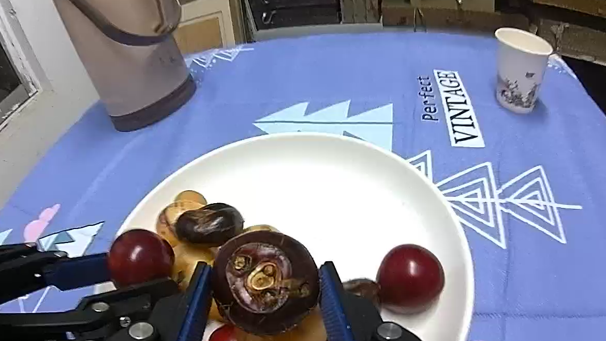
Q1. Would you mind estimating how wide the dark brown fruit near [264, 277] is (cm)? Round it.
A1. 4cm

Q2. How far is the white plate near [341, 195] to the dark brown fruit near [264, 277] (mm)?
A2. 156mm

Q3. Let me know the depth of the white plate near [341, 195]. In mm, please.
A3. 249mm

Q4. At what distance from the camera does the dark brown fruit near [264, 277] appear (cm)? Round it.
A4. 11cm

